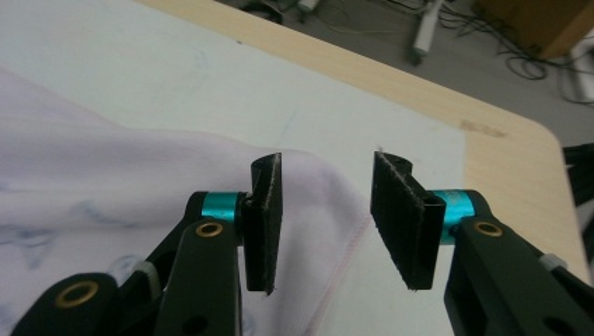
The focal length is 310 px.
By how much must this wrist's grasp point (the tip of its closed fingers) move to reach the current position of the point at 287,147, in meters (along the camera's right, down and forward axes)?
(-0.015, -0.020, 0.087)

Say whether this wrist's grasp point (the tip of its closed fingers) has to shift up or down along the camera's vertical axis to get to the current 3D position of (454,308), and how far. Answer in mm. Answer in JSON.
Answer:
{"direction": "down", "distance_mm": 26}

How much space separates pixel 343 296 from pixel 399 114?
14.6cm

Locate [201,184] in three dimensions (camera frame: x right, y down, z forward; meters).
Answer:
(-0.055, 0.010, 0.175)

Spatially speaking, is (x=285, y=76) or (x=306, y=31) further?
(x=306, y=31)

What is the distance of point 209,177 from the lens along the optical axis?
17.7 cm

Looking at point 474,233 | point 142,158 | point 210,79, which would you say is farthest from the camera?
point 210,79

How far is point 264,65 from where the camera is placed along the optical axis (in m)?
0.242

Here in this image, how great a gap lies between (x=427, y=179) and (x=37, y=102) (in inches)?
10.04

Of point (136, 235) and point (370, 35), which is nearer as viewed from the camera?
point (136, 235)

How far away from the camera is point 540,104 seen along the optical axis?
4.509 feet

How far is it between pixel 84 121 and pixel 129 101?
2.9 centimetres

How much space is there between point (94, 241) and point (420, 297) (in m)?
0.168

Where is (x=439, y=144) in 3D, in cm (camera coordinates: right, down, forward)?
(10.5, -1.7, 22.4)

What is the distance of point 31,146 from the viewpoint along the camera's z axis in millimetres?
171

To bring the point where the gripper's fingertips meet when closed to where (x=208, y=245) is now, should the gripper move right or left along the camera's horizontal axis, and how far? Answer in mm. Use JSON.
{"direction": "left", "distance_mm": 27}

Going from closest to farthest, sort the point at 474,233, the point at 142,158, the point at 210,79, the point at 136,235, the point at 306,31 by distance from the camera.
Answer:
1. the point at 474,233
2. the point at 136,235
3. the point at 142,158
4. the point at 210,79
5. the point at 306,31

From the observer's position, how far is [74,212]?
0.154 metres

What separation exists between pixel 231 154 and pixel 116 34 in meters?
0.149

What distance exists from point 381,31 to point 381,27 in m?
0.040

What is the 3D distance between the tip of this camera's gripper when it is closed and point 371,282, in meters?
0.078

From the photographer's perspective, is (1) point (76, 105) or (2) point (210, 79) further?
(2) point (210, 79)

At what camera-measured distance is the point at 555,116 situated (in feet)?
4.395

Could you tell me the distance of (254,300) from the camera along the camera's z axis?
14.5cm

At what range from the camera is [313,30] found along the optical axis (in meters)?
1.418

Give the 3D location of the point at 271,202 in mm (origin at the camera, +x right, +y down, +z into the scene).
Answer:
(-7, 9, 80)

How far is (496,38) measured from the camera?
1655mm
